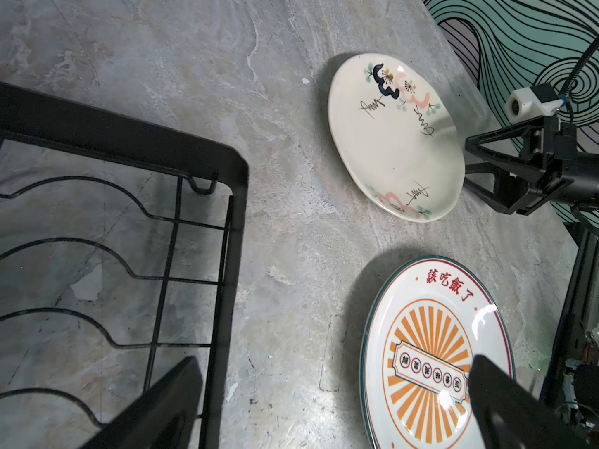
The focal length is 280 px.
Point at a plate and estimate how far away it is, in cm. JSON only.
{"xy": [391, 124], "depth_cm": 34.5}
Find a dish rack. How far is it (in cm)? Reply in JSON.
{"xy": [5, 112], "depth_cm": 14.0}
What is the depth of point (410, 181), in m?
0.335
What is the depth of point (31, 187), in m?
0.167
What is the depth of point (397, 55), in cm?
39.1
